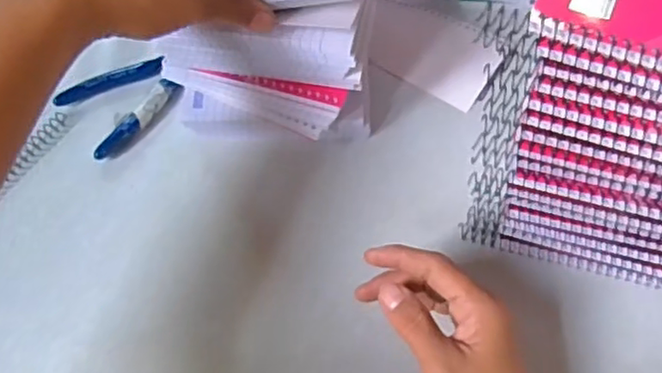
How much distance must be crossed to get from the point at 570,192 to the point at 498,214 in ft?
0.167

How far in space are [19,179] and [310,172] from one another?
21.3 centimetres

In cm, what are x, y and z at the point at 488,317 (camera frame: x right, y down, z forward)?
(8.3, 6.9, 32.8)

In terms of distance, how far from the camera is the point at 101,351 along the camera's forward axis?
0.390 m

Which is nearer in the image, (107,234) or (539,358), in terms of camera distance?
(539,358)

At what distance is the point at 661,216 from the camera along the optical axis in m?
0.349

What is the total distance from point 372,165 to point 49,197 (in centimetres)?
23.5

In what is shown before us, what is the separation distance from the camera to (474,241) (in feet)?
1.376

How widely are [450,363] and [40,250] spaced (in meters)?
0.284

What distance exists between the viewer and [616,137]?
31.9 centimetres

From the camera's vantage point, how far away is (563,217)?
37.9cm

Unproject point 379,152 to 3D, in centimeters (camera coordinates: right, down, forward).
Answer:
(3.6, -2.5, 46.3)

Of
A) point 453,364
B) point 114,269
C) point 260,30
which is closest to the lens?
point 453,364

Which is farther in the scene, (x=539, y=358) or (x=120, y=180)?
(x=120, y=180)

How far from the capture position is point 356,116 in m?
0.447

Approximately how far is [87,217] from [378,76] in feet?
0.800

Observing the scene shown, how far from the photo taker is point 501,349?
320mm

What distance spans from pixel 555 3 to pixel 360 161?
0.197 m

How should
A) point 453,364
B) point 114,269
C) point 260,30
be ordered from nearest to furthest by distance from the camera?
point 453,364 < point 260,30 < point 114,269

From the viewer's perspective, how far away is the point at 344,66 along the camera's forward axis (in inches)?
15.53

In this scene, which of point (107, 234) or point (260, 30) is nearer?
point (260, 30)

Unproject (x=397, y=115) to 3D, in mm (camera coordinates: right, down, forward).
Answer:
(51, -54, 477)

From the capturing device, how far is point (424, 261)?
350 millimetres
